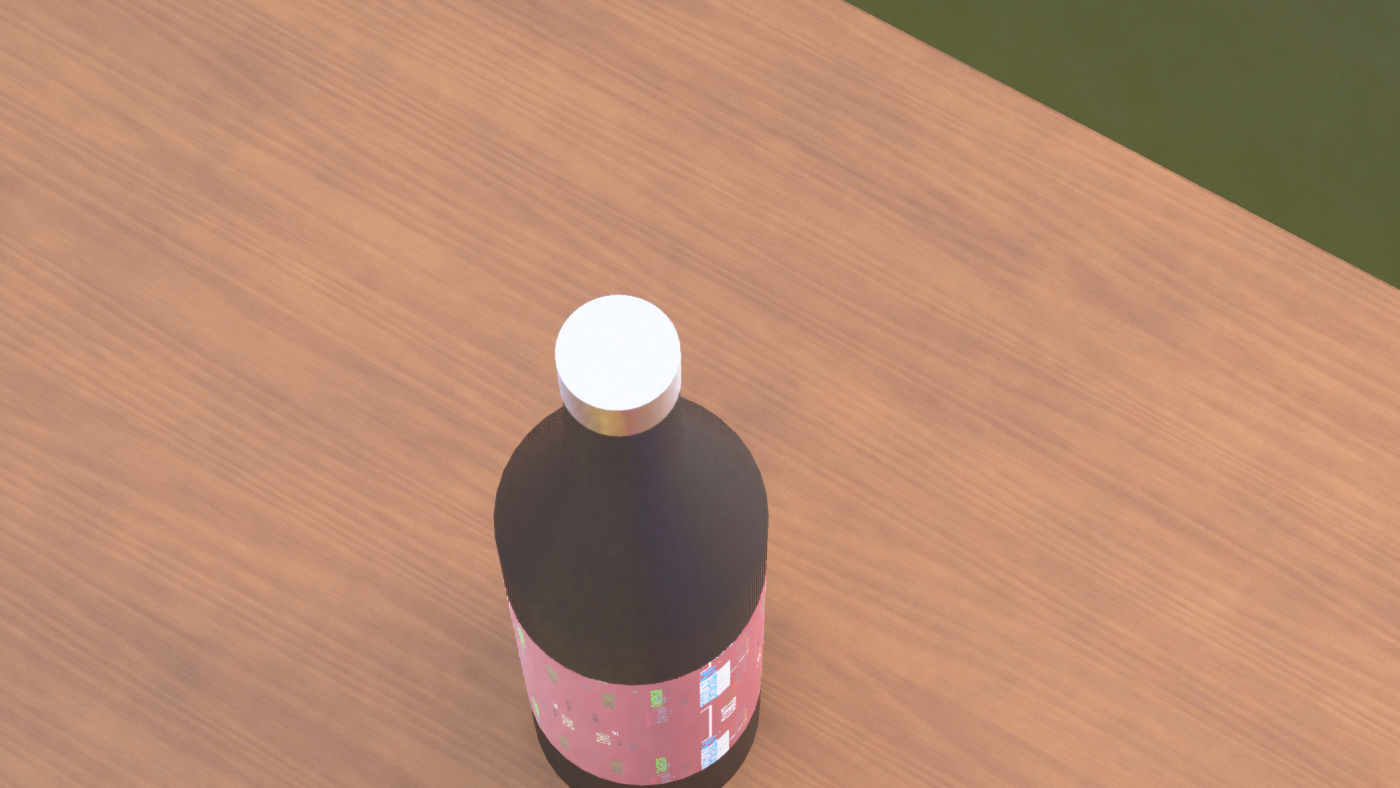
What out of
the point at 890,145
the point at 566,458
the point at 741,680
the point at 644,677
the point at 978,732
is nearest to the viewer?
the point at 566,458

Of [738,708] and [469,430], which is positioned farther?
[469,430]

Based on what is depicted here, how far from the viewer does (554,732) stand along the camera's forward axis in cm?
91.6

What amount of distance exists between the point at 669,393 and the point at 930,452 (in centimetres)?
32.3

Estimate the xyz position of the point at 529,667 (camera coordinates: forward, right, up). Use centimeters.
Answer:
(87.4, -5.1, -8.1)

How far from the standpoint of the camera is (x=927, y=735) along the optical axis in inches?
38.49

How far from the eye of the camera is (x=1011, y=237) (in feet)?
3.44

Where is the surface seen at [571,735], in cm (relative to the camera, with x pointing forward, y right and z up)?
(90.1, -3.9, -10.5)

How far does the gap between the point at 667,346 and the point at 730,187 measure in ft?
1.17

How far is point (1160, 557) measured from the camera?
100.1 centimetres

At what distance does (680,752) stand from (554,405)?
16.7cm

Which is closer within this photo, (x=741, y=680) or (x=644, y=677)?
(x=644, y=677)

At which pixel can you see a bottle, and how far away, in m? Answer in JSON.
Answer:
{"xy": [635, 564], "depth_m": 0.773}

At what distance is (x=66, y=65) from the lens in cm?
107.6

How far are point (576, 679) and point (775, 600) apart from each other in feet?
0.56

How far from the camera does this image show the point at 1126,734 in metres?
0.98

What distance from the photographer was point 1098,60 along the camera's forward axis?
1.50 meters

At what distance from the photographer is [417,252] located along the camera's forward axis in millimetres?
1046
